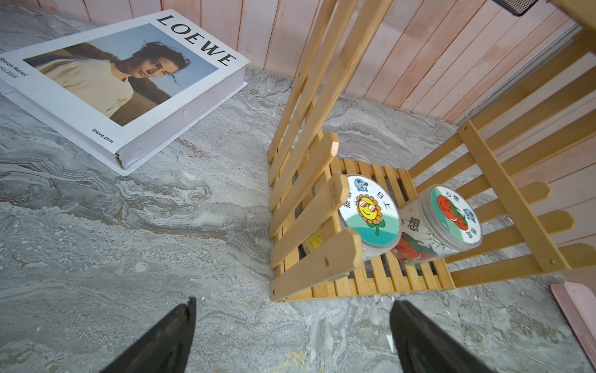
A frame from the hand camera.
### How close are the fingertips to the sunflower lid at <369, 213>, distance-wise, in inches?
5.5

